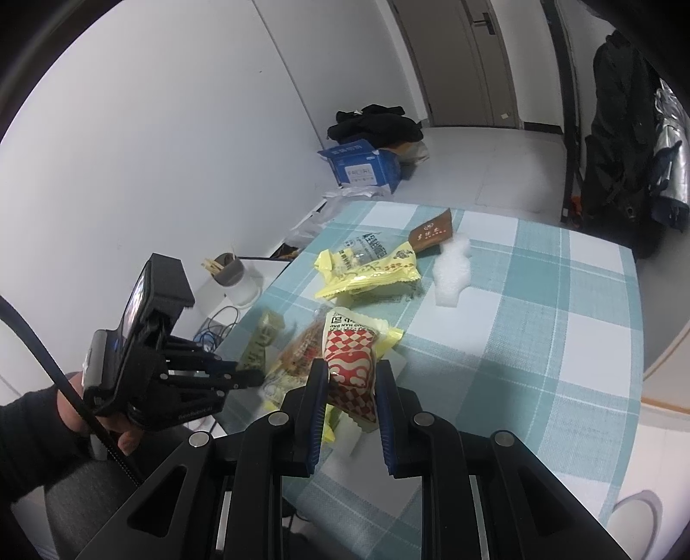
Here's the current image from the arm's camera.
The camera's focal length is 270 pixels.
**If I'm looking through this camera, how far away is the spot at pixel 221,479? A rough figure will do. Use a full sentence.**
The camera is separated from the spot at pixel 221,479 by 6 cm.

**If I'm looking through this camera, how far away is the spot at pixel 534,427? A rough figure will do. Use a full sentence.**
The camera is separated from the spot at pixel 534,427 by 14 cm.

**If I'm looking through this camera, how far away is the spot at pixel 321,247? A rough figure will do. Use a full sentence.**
The camera is separated from the spot at pixel 321,247 by 38 cm.

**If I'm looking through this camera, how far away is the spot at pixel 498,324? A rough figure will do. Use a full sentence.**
The camera is separated from the spot at pixel 498,324 by 21 cm.

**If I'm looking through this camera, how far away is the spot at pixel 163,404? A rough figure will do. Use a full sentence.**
The camera is separated from the spot at pixel 163,404 by 14 cm.

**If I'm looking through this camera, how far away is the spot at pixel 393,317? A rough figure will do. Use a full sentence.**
The camera is separated from the spot at pixel 393,317 by 26 cm.

